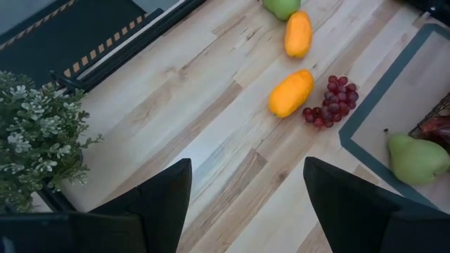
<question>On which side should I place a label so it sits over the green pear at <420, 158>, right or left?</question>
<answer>right</answer>
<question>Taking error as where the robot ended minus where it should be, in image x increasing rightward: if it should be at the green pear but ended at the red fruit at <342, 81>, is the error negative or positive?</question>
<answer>negative</answer>
